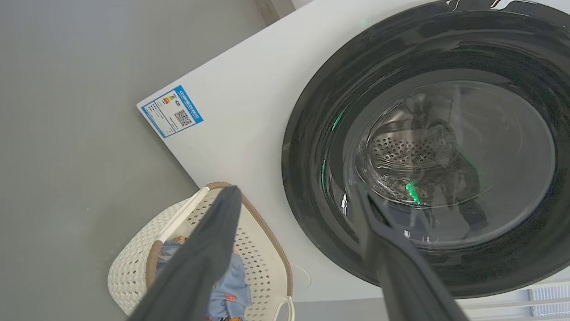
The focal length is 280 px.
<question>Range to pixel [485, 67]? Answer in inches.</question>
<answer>11.6 in</answer>
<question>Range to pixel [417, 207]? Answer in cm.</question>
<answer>47.4 cm</answer>
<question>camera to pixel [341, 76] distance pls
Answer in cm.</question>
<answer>32.5 cm</answer>
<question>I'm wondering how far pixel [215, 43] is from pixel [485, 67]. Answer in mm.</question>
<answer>602 mm</answer>
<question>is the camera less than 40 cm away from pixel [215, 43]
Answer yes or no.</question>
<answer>no</answer>
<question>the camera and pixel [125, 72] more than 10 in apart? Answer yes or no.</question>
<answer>yes</answer>
